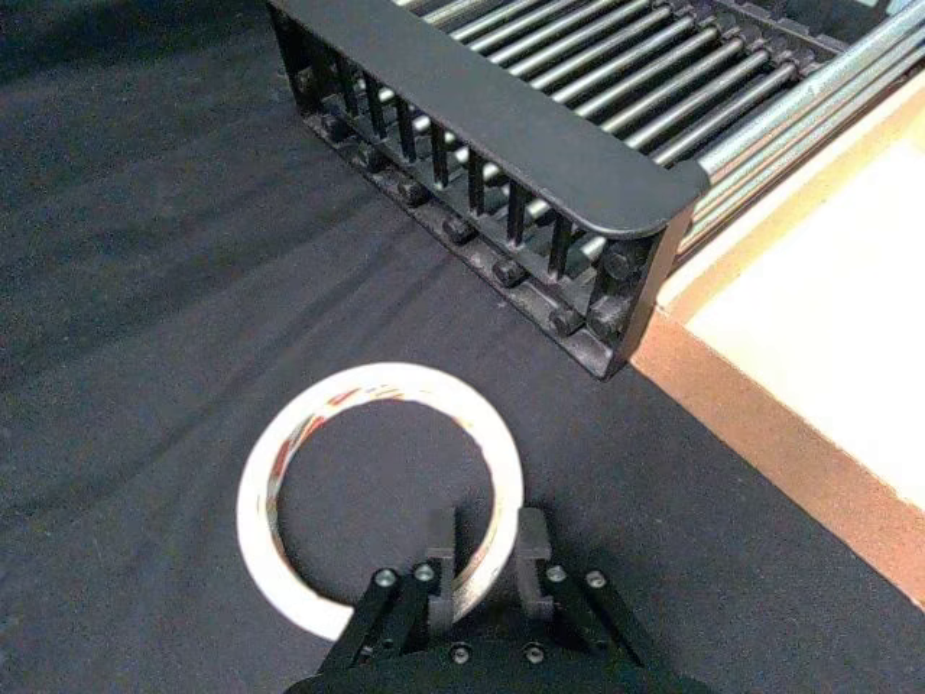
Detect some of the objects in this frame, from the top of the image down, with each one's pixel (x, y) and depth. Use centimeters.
- black metal roller rack: [567, 152], 15.2 cm
- cardboard box: [797, 336], 21.9 cm

